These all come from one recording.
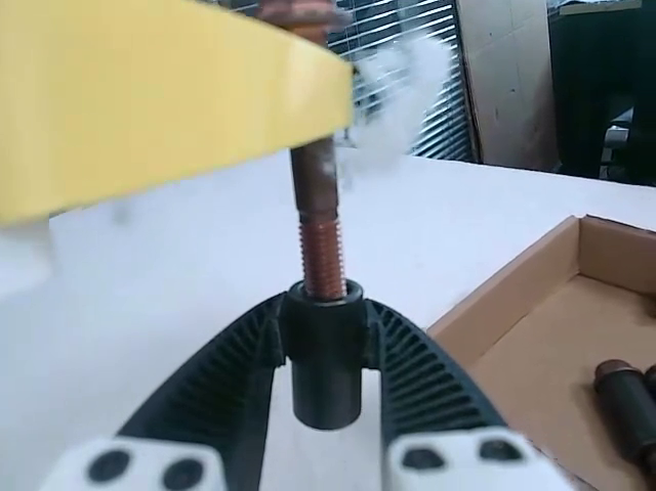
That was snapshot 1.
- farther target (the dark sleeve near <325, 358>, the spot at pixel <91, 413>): the spot at pixel <91, 413>
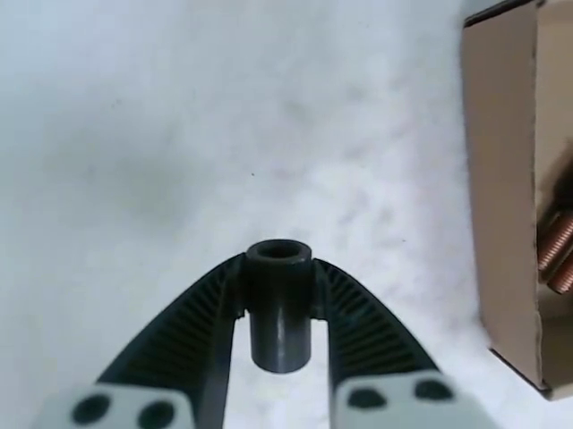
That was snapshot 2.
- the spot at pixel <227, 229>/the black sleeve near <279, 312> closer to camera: the black sleeve near <279, 312>
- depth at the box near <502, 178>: 16.2cm
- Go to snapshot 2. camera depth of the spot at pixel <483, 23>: 15.9cm
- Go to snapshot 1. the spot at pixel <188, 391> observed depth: 9.2cm
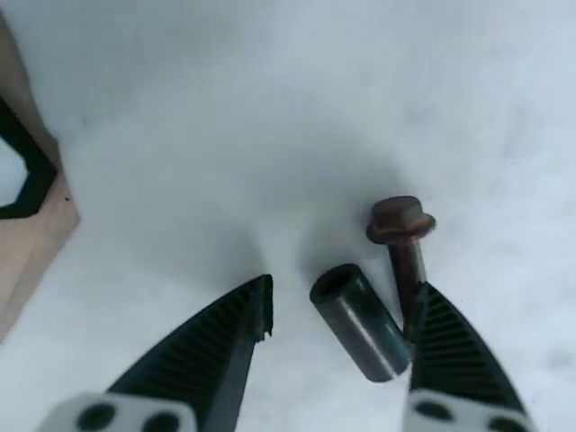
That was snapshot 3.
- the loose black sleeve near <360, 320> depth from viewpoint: 12.5cm
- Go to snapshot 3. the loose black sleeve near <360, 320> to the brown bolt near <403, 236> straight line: 2.9cm
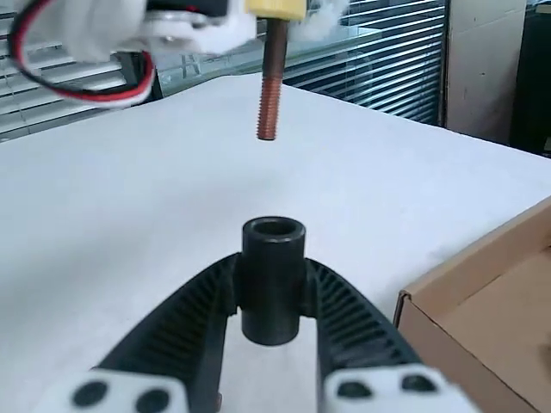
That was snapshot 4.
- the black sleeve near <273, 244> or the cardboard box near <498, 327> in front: the black sleeve
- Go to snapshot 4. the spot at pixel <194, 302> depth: 10.5cm
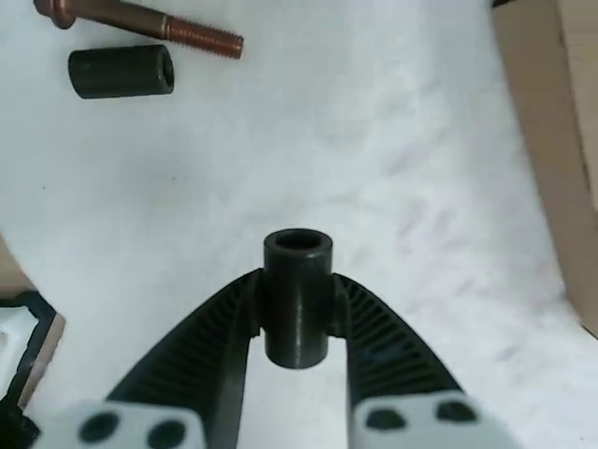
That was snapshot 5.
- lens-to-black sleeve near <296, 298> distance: 11.9cm
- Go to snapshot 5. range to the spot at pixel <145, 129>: 17.2cm
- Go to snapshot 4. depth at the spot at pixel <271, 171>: 38.2cm
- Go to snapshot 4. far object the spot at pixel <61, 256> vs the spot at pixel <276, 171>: the spot at pixel <276, 171>
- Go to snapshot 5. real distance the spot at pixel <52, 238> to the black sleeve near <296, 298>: 12.7cm
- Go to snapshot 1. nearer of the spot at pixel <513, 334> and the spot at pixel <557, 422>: the spot at pixel <557, 422>
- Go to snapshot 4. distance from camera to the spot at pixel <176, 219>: 31.9cm
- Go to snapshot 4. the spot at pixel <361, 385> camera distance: 7.8cm
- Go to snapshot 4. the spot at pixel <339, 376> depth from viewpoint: 7.8cm
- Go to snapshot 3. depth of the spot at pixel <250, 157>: 11.6cm
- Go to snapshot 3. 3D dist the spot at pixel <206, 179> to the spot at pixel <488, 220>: 9.6cm
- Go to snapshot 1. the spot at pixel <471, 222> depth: 40.2cm
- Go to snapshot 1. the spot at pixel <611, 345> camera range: 25.5cm
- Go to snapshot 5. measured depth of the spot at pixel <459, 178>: 18.1cm
